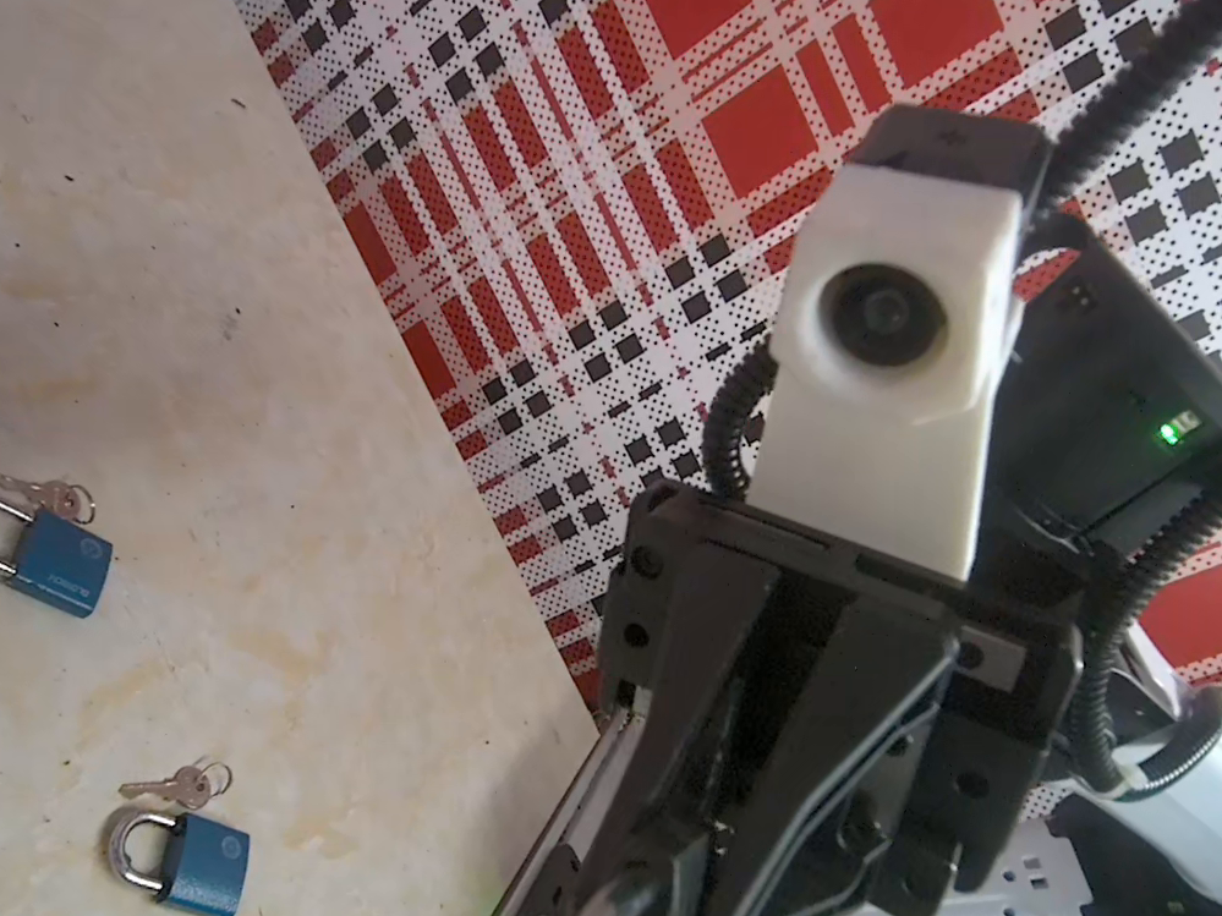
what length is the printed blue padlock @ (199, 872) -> Approximately 6.1 cm.
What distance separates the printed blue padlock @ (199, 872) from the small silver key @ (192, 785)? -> Looks like 4.3 cm.
